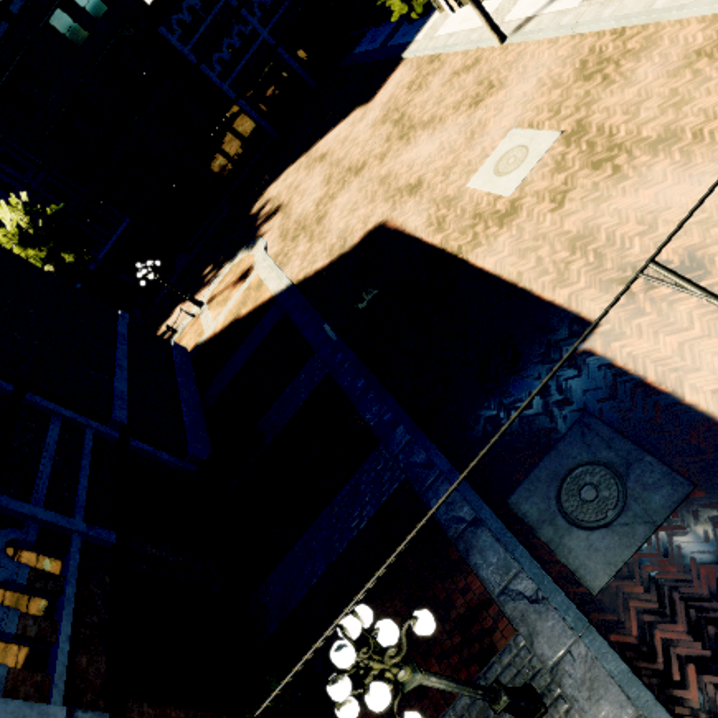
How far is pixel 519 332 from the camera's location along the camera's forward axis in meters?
10.9

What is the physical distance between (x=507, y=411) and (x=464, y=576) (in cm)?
307

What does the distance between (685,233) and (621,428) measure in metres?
3.78

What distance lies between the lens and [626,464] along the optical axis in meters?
8.06

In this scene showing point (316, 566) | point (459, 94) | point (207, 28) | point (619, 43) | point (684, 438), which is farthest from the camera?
point (207, 28)

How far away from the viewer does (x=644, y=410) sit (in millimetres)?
8280

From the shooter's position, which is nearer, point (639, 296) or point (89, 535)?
point (639, 296)

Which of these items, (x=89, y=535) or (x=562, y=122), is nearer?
(x=89, y=535)

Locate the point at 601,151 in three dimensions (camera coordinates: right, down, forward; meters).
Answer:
(5.48, -4.72, 11.84)

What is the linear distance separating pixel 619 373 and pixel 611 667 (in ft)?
14.2

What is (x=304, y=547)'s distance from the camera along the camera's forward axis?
12096 mm

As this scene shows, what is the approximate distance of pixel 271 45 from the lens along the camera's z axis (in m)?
32.0

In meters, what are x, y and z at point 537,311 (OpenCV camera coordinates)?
(3.66, -1.00, 10.85)

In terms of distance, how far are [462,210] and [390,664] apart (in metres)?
11.9

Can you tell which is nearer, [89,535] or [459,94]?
[89,535]

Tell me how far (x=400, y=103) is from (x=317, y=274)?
8.79m

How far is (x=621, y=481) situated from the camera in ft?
26.2

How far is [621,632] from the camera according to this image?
7072mm

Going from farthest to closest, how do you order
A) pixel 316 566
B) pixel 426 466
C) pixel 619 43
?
pixel 619 43
pixel 316 566
pixel 426 466

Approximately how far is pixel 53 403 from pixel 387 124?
645 inches

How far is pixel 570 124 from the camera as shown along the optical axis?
1311 centimetres

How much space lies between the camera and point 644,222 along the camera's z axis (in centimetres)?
1004

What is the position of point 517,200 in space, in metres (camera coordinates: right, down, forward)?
(3.96, -3.98, 13.10)
